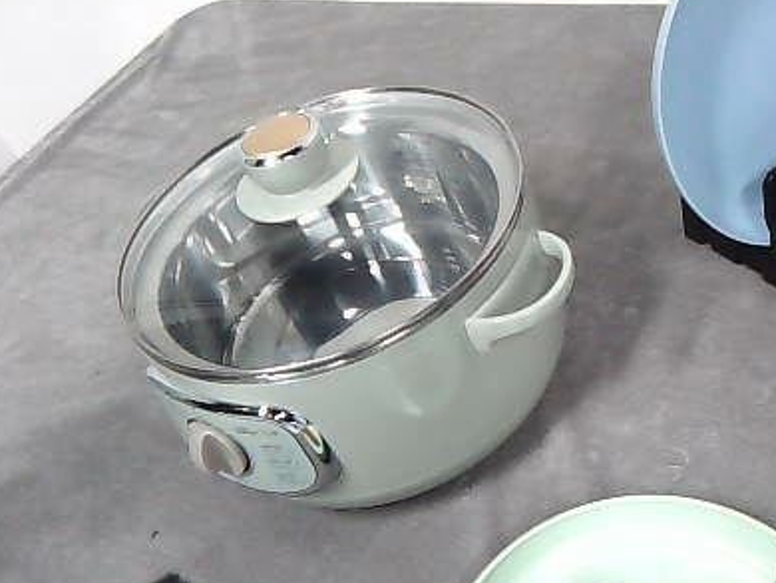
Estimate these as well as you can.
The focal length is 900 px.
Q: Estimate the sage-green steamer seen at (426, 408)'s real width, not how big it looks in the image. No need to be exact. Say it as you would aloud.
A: twenty-two centimetres
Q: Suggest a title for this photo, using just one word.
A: Cookware
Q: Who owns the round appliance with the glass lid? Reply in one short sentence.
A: I can't tell from the photo who owns it.
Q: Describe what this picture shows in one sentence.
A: A pale green electric cooking pot with a clear lid and a control knob sits on a grey surface, with parts of a blue item and a light green round item at the edges.
